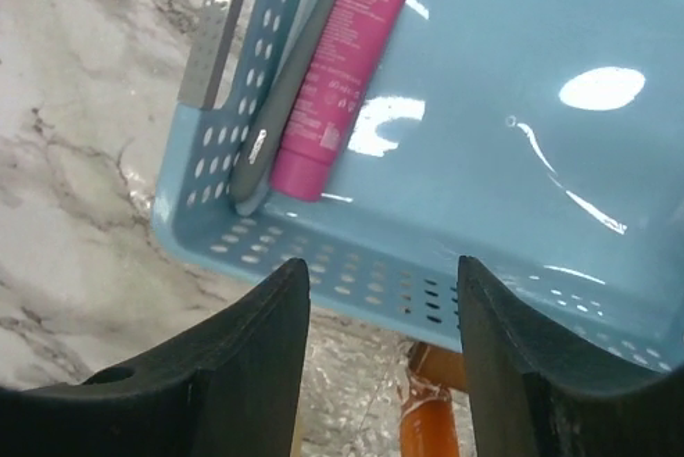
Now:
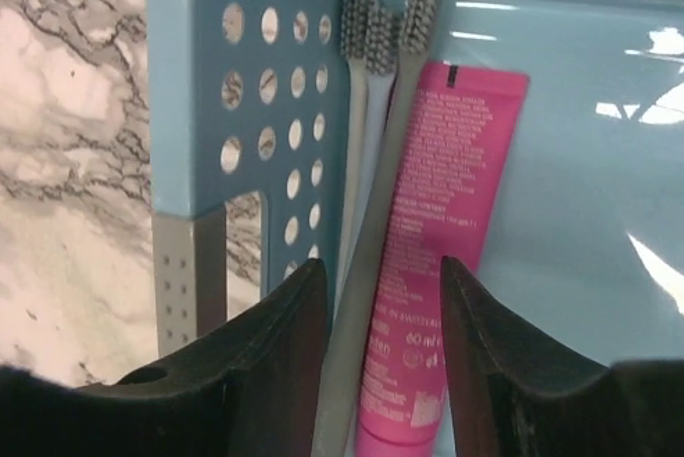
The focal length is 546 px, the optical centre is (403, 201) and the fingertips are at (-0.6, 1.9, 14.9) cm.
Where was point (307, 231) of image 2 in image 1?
out of view
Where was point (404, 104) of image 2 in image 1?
out of view
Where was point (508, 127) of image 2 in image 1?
out of view
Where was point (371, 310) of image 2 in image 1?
[307, 67]
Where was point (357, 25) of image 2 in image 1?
out of view
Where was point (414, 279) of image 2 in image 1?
[341, 46]
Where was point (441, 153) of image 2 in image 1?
out of view
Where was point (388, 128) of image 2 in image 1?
out of view
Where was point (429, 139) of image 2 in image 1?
out of view
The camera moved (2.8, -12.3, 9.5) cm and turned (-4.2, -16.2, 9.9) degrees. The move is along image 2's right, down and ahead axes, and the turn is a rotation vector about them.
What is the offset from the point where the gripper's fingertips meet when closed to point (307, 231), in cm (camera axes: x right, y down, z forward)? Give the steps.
Same point in image 1: out of view, so can't triangulate
Depth by eye ≈ 17.1 cm
Right of the camera = (x − centre x) × depth ÷ focal length = (307 − 403) × 17.1 ÷ 546 = -3.0 cm
Down from the camera = (y − centre y) × depth ÷ focal length = (231 − 201) × 17.1 ÷ 546 = 0.9 cm
From the fingertips = (right, down, depth) − fingertips = (-3.0, 0.9, 17.1) − (-0.6, 1.9, 14.9) = (-2.4, -1.0, 2.2) cm
If I closed now, would that point be between the fingertips? no
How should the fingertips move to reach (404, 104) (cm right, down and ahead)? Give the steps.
Same point in image 1: out of view, so can't triangulate
Depth by eye ≈ 16.7 cm
Right of the camera = (x − centre x) × depth ÷ focal length = (404 − 403) × 16.7 ÷ 546 = 0.0 cm
Down from the camera = (y − centre y) × depth ÷ focal length = (104 − 201) × 16.7 ÷ 546 = -3.0 cm
From the fingertips = (right, down, depth) − fingertips = (0.0, -3.0, 16.7) − (-0.6, 1.9, 14.9) = (0.6, -4.9, 1.8) cm
If I closed now, would that point be between the fingertips? no
